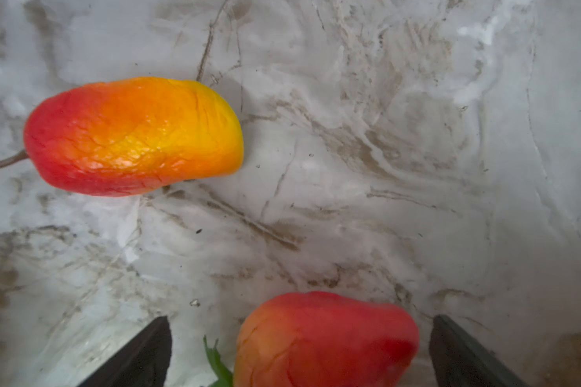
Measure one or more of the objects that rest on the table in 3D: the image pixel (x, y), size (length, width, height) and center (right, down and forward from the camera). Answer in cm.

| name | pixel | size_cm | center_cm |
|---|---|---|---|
| red yellow toy mango | [142, 135] | [7.7, 3.9, 3.7] | [-6.2, -2.0, 11.7] |

